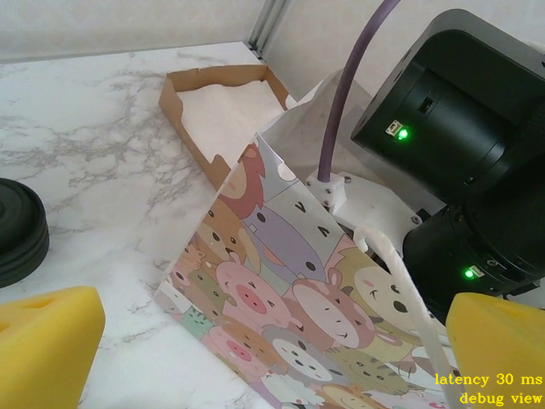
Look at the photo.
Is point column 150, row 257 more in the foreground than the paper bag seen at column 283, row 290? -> No.
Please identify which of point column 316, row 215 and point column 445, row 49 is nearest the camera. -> Point column 445, row 49.
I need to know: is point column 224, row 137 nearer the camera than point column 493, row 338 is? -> No.
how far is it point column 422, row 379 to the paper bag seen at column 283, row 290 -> Around 9.3 cm.
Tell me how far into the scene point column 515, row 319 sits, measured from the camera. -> Around 7.5 cm.
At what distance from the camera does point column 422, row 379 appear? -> Around 19.5 cm.
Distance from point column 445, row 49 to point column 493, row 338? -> Around 10.4 cm.
